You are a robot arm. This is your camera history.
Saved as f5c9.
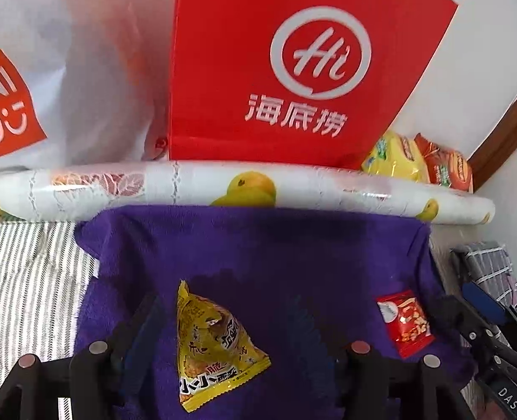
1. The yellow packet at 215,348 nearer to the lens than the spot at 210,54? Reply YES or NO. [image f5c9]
YES.
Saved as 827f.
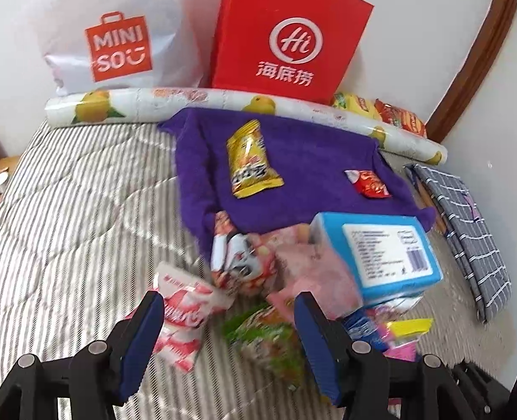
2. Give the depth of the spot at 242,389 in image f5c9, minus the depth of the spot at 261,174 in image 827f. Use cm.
-14.7
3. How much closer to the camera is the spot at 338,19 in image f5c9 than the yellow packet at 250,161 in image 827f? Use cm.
14.4
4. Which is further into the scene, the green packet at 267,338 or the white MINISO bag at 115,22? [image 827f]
white MINISO bag
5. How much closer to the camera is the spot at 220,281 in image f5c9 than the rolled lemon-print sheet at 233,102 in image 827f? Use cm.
15.7
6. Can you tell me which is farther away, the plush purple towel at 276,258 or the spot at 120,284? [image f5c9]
plush purple towel at 276,258
